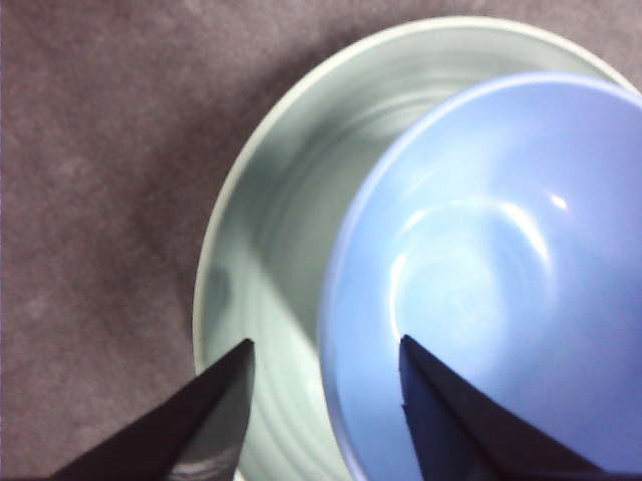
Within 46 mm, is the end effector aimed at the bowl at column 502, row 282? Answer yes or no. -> No.
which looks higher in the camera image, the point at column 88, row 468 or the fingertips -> The fingertips are higher in the camera image.
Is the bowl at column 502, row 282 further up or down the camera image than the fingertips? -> The bowl at column 502, row 282 is further up in the camera image.
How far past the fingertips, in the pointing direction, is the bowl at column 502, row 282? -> Looks like 2.1 in.
